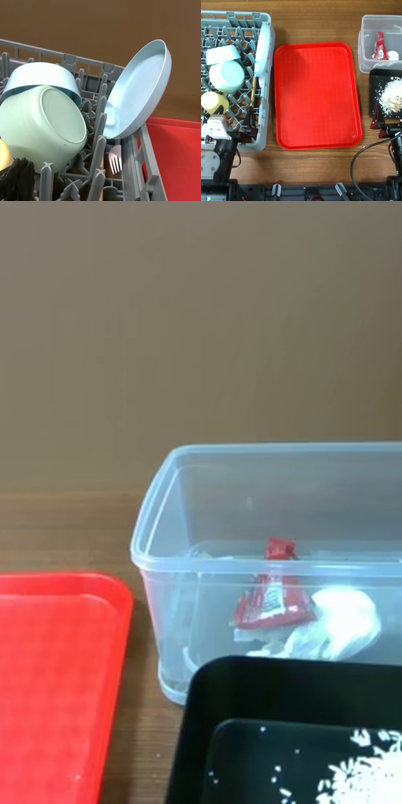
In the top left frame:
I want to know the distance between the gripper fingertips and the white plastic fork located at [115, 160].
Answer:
8.0 inches.
